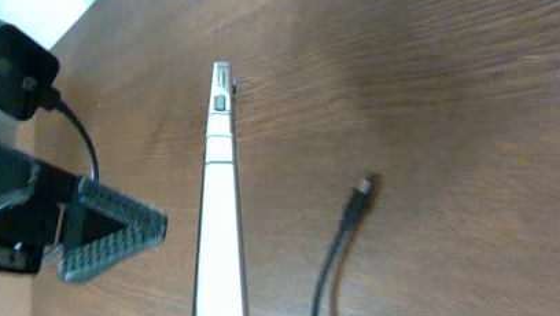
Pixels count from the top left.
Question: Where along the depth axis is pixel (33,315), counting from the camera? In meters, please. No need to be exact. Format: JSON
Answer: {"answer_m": 0.80}

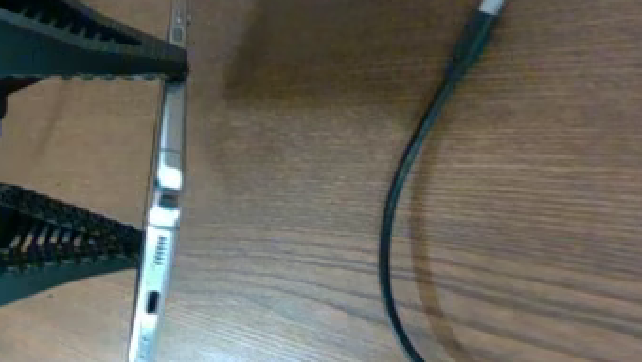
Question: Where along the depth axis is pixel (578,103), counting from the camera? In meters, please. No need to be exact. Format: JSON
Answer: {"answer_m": 0.22}

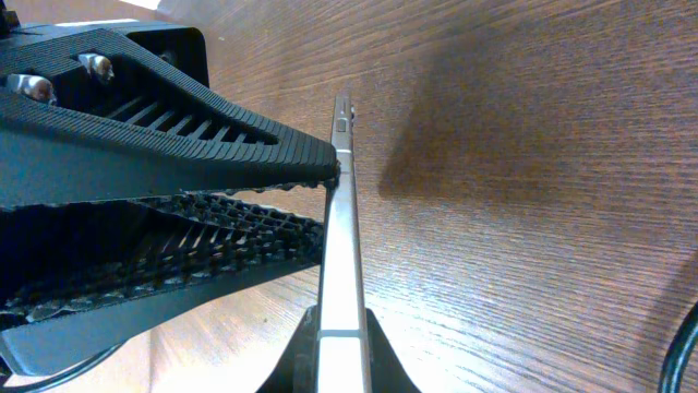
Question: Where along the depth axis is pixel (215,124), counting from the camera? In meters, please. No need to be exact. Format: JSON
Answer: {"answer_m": 0.10}

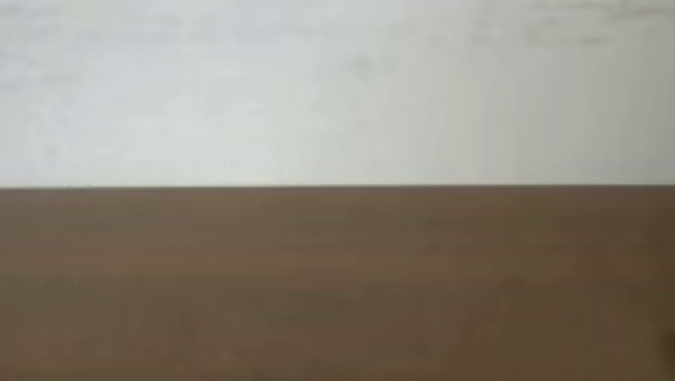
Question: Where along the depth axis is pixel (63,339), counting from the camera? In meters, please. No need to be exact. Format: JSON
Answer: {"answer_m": 0.46}

